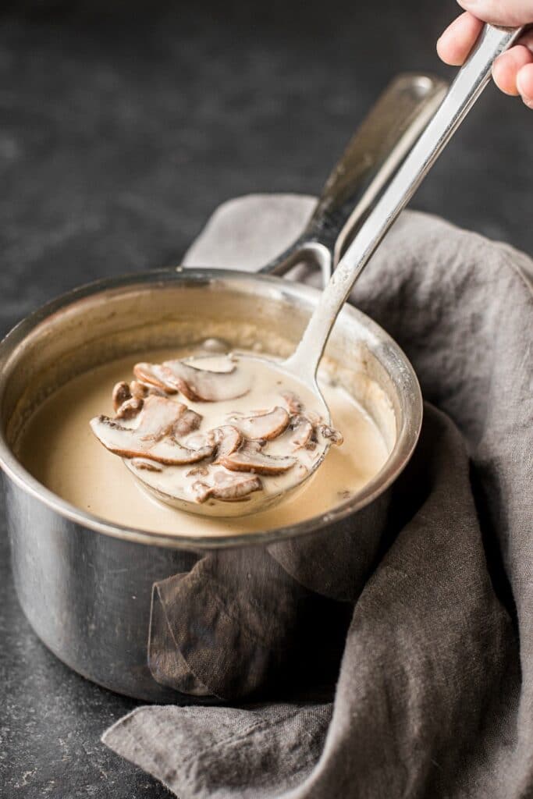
How far is the spot at pixel (433, 278) from where the picture was taken? [inches] Roughly is fine. -> 27
The metal ladle at pixel (371, 240) closer than 41 inches to the lens? True or false? -> true
What's the camera's distance to the sliced mushroom at pixel (149, 435)? [inches] Roughly is fine. -> 24
From the camera, how far is the spot at pixel (392, 375)? [inches] Roughly is fine. -> 25
